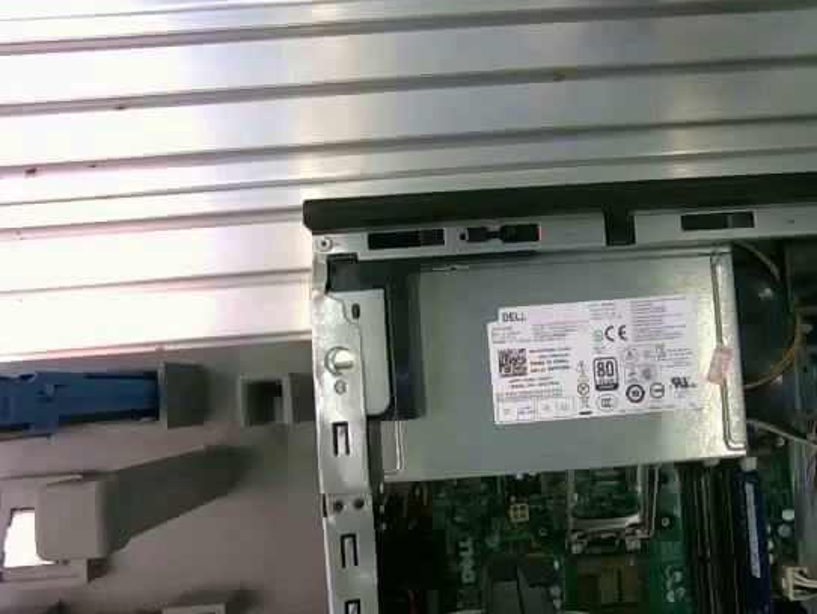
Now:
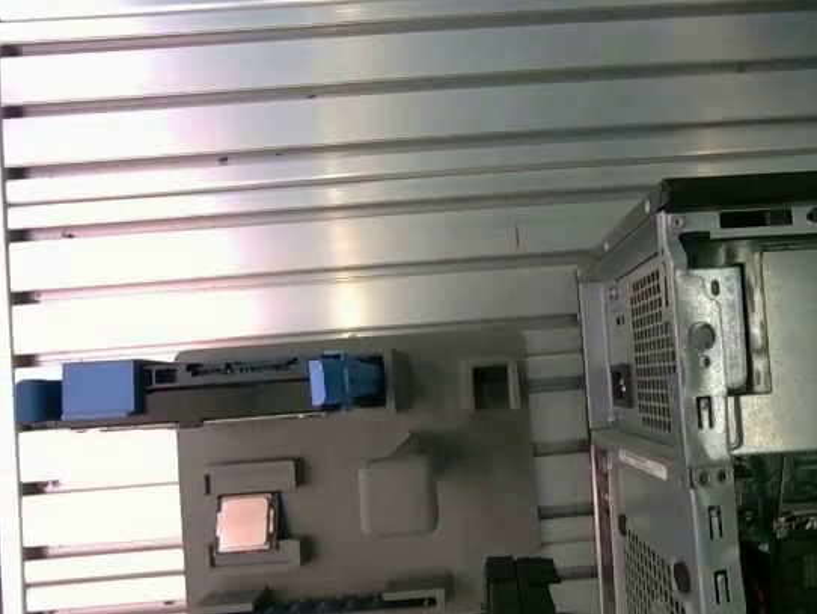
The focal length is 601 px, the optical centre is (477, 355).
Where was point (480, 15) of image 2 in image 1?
[286, 25]
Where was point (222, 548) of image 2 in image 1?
[8, 563]
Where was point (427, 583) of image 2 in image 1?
[214, 597]
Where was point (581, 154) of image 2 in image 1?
[386, 165]
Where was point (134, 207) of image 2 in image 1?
out of view
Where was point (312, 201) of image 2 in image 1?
[116, 214]
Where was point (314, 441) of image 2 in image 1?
[109, 454]
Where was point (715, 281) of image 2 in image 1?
[355, 304]
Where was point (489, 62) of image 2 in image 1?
[294, 73]
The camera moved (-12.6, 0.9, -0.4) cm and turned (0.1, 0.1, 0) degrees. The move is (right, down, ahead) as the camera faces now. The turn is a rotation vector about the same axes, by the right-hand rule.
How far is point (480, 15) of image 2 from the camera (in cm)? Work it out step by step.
Match in image 1: (286, 25)
Lens distortion: small
With the camera's turn undone = (286, 25) rotated by (-0.1, -0.1, 0) degrees = (285, 26)
Disparity in x = 285 − 480 = -195 px
Pixels from centre = 285 − 477 = -192 px
Depth = (focal length × move right − pixels from centre × move ahead) ÷ disparity = (601 × (-12.6) − (-192) × (-0.4)) ÷ (-195) = (-7572.6 − 76.8) ÷ (-195) = -7649.4 ÷ (-195) = 39.2 cm
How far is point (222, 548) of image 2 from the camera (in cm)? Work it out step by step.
Match in image 1: (8, 563)
Lens distortion: small
With the camera's turn undone = (8, 563) rotated by (-0.1, -0.1, 0) degrees = (6, 564)
Disparity in x = 6 − 222 = -216 px
Pixels from centre = 6 − 477 = -471 px
Depth = (focal length × move right − pixels from centre × move ahead) ÷ disparity = (601 × (-12.6) − (-471) × (-0.4)) ÷ (-216) = (-7572.6 − 188.4) ÷ (-216) = -7761 ÷ (-216) = 35.9 cm
